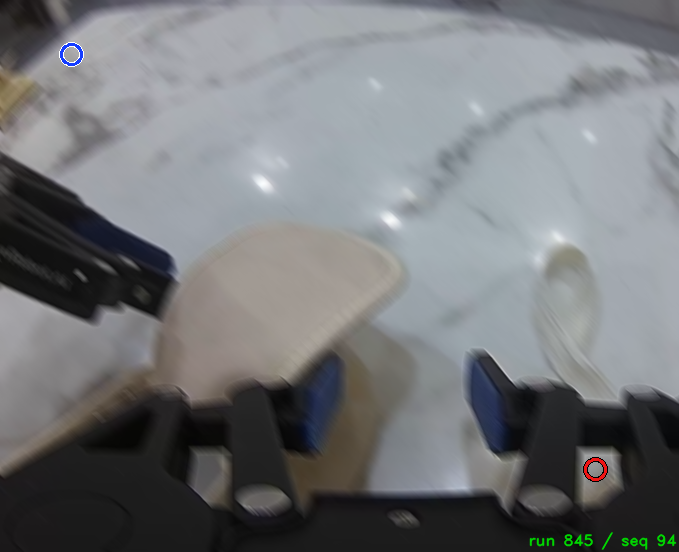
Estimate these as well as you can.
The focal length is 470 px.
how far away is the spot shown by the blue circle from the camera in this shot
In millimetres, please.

602

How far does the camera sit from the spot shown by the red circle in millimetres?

170

